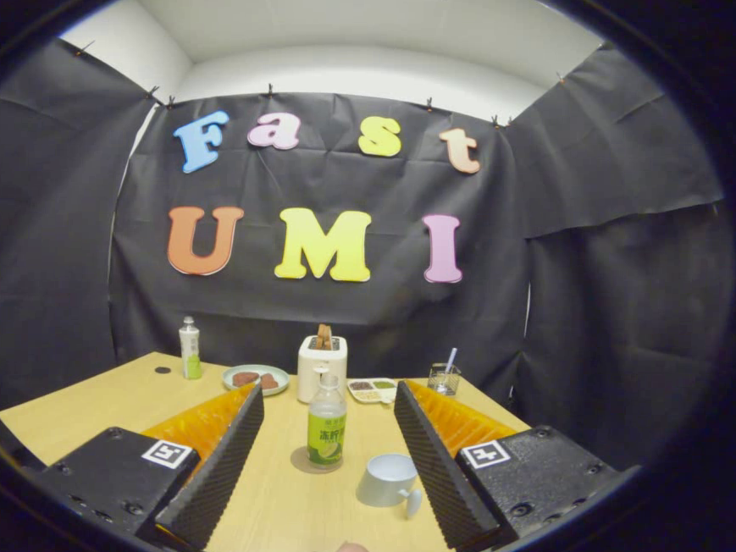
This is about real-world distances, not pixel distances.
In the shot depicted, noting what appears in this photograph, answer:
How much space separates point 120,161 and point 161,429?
4.194ft

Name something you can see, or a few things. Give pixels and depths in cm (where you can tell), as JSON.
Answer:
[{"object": "round dark coaster", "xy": [301, 460], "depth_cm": 36.0}, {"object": "wooden table", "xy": [80, 408]}]

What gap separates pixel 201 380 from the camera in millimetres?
633

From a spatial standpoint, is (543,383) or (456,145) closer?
(543,383)

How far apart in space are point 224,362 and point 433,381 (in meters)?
0.724

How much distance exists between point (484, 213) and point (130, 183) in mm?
1527

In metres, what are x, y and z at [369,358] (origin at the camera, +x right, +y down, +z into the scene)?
(0.012, 0.342, 0.949)

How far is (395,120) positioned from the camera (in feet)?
3.462

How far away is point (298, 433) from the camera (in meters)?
0.461

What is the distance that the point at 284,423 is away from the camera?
19.46 inches

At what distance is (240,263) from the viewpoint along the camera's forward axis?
89.6 cm

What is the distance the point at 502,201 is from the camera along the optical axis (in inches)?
42.98

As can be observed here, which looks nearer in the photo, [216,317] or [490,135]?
[216,317]

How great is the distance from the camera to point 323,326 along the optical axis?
0.731 metres

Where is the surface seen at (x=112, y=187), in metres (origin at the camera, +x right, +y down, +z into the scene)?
(-1.010, -0.425, 0.663)

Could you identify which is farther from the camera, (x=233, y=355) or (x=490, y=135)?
(x=490, y=135)

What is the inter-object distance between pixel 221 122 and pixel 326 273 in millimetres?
922

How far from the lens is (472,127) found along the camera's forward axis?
112.6 cm
